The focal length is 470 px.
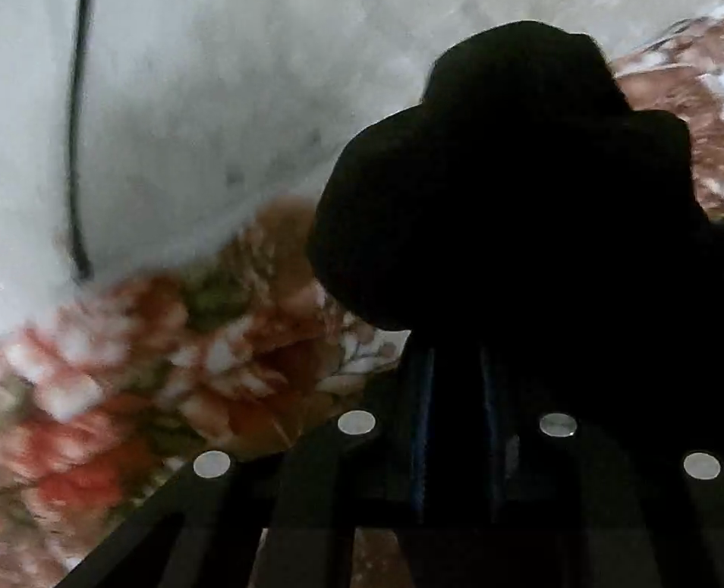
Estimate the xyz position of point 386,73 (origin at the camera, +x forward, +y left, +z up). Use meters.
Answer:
(0.331, -0.015, 0.169)

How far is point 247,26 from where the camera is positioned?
0.26m

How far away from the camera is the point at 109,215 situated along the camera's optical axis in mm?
308

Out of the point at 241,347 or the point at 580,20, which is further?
the point at 580,20

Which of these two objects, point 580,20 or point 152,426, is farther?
point 580,20

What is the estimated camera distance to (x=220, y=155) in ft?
1.05

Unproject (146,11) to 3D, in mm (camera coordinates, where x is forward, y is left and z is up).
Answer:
(220, 139, 158)

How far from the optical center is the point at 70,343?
287 mm

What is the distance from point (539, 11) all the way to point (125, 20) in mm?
341

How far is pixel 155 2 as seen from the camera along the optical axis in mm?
219

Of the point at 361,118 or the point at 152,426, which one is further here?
the point at 361,118

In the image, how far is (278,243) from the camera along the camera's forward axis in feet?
1.08

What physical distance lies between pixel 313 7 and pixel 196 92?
96 mm

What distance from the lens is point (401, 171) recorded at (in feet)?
0.36

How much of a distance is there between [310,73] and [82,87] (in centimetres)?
16.2

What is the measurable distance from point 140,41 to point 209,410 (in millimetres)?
232

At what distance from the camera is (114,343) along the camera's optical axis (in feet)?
0.95
